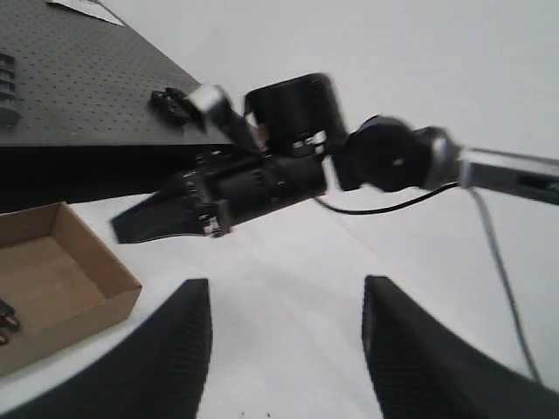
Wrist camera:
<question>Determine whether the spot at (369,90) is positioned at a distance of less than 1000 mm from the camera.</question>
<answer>Yes</answer>
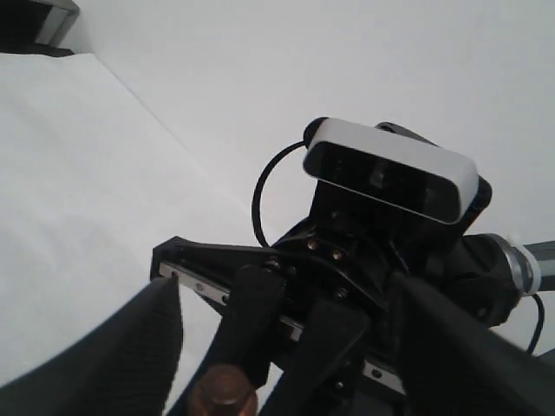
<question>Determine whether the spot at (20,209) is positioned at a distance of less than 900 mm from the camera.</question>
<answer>Yes</answer>
